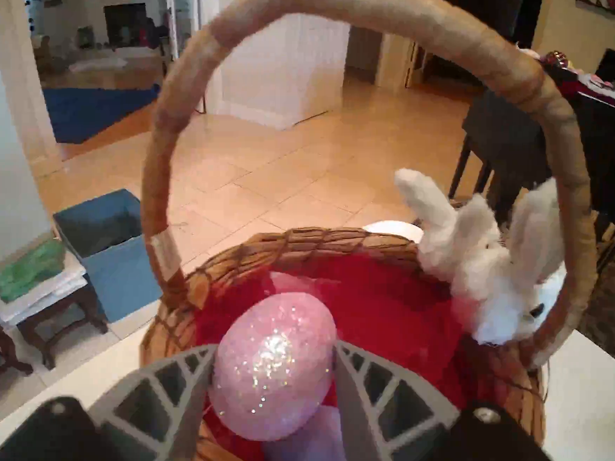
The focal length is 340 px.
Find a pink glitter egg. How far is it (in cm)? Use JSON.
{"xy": [273, 365], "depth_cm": 11.2}
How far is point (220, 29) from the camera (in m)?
0.106
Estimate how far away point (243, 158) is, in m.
2.532
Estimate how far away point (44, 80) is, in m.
4.284
